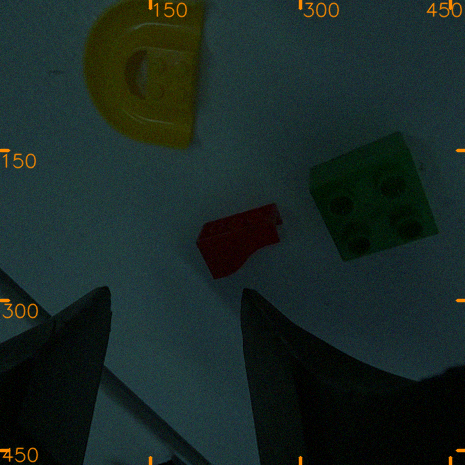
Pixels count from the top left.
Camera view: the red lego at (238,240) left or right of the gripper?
Right

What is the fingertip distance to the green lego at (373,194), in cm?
About 7.6 cm

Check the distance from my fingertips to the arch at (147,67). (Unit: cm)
About 8.0 cm

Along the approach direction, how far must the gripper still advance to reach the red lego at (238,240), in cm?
About 2.1 cm

